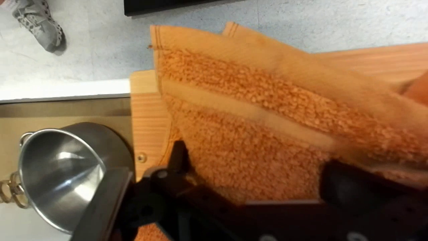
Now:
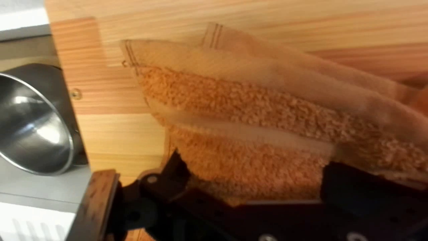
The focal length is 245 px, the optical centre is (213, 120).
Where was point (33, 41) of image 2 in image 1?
[89, 103]
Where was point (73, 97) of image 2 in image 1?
[137, 161]
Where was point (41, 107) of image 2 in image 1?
[81, 164]
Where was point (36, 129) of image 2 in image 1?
[73, 186]
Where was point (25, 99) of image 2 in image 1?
[68, 155]
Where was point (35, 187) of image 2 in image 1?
out of view
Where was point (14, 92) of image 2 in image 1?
[61, 148]
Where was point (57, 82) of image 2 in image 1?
[107, 142]
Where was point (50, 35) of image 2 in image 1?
[106, 98]
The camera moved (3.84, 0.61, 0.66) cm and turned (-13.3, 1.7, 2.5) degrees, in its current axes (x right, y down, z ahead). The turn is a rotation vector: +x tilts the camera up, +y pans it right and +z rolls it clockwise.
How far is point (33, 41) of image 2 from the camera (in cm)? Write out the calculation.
Same point in image 1: (89, 103)
Lens distortion: small
Corrected for the turn = (89, 103) rotated by (13.3, -1.7, -2.5) degrees = (72, 49)
Shift in x = 72 - 33 = 39 px
Pixels from centre = 72 - 213 = -141 px
Depth = (focal length * move right - pixels from centre * move ahead) / shift = (245 * 3.84 - (-141) * 0.66) / 39 = (940.8 - (-93.06)) / 39 = 1033.86 / 39 = 26.5 cm
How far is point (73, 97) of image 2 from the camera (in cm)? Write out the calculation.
Same point in image 1: (137, 161)
Lens distortion: small
Corrected for the turn = (137, 161) rotated by (13.3, -1.7, -2.5) degrees = (131, 107)
Shift in x = 131 - 73 = 58 px
Pixels from centre = 131 - 213 = -82 px
Depth = (focal length * move right - pixels from centre * move ahead) / shift = (245 * 3.84 - (-82) * 0.66) / 58 = (940.8 - (-54.12)) / 58 = 994.92 / 58 = 17.2 cm
